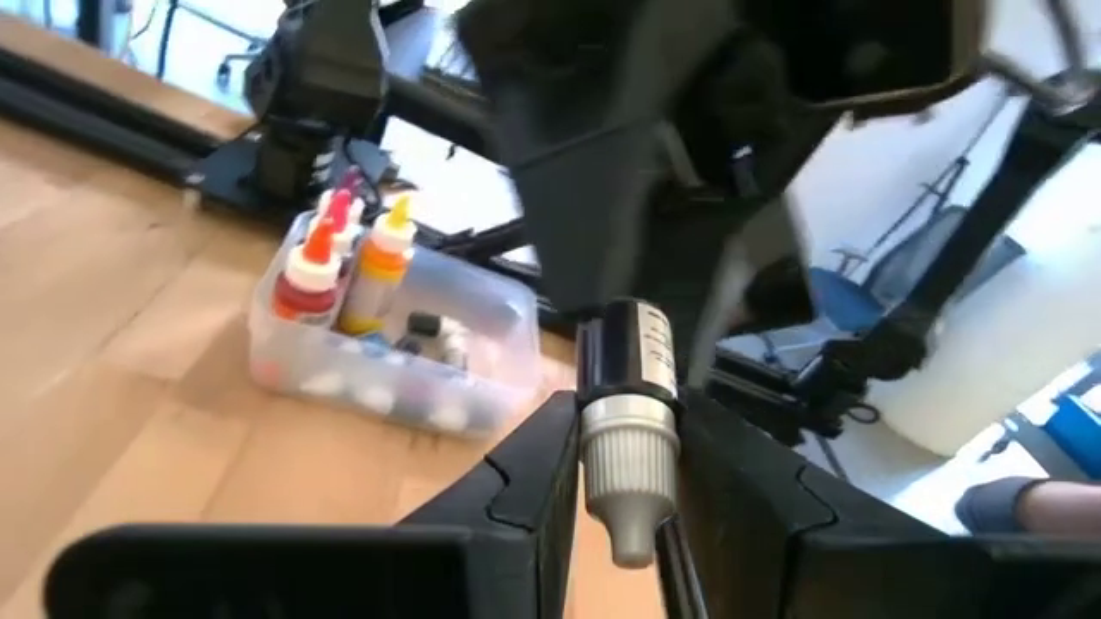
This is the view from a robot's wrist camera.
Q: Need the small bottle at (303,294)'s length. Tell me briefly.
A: Estimated 5.0 cm.
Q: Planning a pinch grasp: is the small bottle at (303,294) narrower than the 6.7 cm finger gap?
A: yes
